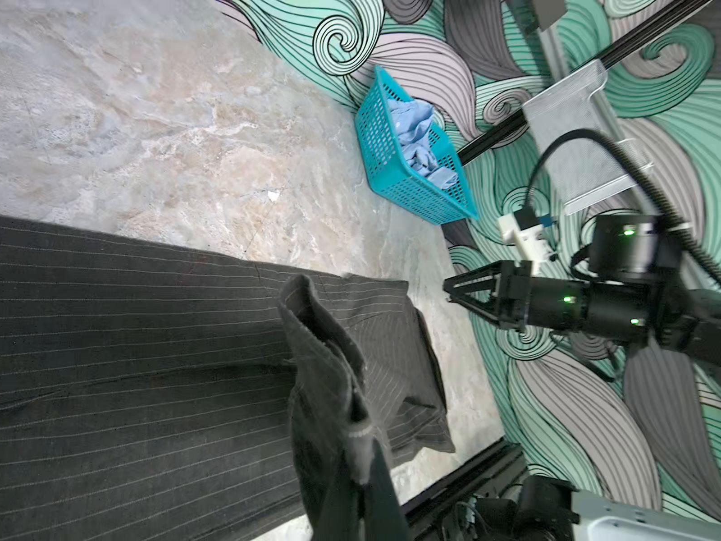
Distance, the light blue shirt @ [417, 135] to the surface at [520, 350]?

About 55.2 cm, straight-line.

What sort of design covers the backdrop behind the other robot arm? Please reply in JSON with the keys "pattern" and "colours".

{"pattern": "swirling waves with curved lines", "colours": ["green", "grey", "white", "black"]}

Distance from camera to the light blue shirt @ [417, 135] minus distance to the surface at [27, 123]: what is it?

50.9 cm.

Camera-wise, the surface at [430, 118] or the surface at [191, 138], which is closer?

That would be the surface at [191, 138].

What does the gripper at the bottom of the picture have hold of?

It is pinching a fold of dark grey striped fabric.

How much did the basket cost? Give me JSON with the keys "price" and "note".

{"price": null, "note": "The photo can't tell what the basket cost."}

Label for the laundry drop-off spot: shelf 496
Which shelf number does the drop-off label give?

Shelf 496

